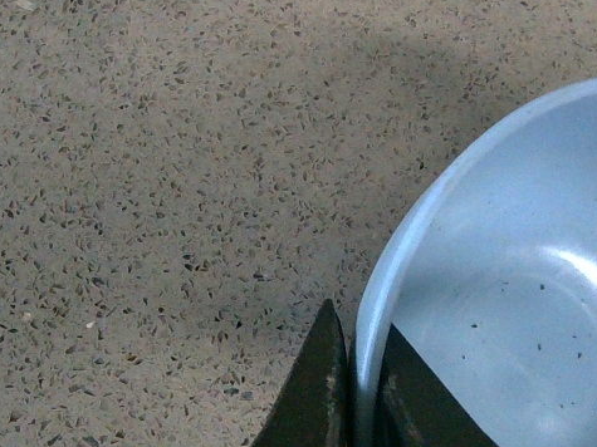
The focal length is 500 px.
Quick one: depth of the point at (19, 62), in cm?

about 16.6 cm

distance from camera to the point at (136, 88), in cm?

about 17.0 cm

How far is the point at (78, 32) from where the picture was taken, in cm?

about 17.1 cm

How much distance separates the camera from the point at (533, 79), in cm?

about 19.4 cm

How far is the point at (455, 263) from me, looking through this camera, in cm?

about 13.7 cm

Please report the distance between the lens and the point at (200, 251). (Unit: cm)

about 16.2 cm

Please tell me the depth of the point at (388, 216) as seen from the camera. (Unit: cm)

about 17.3 cm

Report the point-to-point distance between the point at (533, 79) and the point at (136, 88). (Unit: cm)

about 15.0 cm

